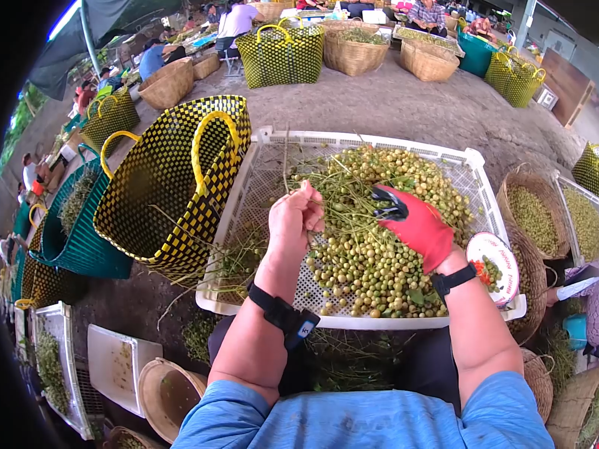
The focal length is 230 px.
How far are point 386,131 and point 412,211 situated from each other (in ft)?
3.65

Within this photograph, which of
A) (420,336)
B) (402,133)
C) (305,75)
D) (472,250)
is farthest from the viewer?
(305,75)

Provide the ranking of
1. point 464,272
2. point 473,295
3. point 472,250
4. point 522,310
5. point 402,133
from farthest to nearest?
point 402,133 → point 472,250 → point 522,310 → point 464,272 → point 473,295

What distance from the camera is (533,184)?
0.80 meters

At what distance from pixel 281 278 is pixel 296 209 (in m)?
0.10

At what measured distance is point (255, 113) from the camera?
1545 millimetres

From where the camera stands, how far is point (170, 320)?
865 millimetres

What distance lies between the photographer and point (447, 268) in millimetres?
288

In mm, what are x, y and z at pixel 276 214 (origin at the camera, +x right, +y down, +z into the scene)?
(-33, -15, 332)

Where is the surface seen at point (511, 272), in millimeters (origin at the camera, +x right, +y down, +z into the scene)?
(546, 123, 401)

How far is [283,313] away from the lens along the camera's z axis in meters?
0.30

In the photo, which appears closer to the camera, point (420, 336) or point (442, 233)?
point (442, 233)

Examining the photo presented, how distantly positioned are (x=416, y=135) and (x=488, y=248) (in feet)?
3.32

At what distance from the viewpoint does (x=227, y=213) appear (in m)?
0.59

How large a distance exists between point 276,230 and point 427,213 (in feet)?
0.76

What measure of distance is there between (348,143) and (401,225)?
0.47 metres

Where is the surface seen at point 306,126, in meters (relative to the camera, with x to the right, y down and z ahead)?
(0.021, -0.606, 1.345)

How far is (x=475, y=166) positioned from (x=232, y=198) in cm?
80.5

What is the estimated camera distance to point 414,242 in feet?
1.05

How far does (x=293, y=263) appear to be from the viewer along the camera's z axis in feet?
1.06

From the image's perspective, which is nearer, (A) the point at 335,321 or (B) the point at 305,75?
(A) the point at 335,321

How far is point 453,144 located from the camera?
45.08 inches

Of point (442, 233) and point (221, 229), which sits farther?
point (221, 229)
